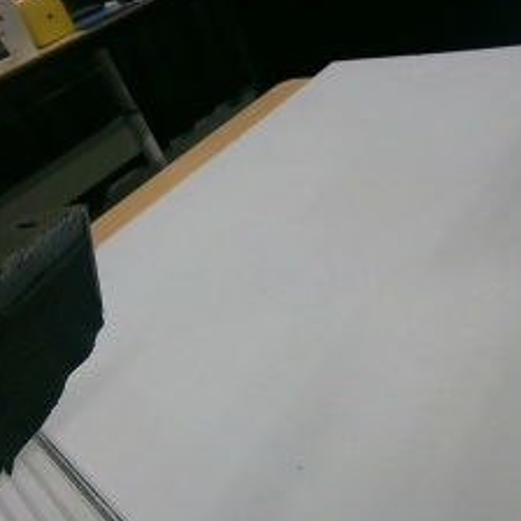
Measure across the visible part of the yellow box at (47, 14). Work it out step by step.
Physical size ~ 10.1 cm
Opposite edges: (26, 26), (63, 7)
Apparent size = sqrt((63 - 26)**2 + (26 - 7)**2) = 42 px
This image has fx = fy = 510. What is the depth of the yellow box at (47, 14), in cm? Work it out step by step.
Depth = focal length * physical size / apparent size = 510 * 10.1 / 42 = 122.6 cm
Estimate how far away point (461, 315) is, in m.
0.27
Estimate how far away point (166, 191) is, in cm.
55.4
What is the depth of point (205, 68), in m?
2.45
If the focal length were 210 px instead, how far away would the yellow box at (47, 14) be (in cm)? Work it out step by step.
Depth = focal length * physical size / apparent size = 210 * 10.1 / 42 = 50.5 cm
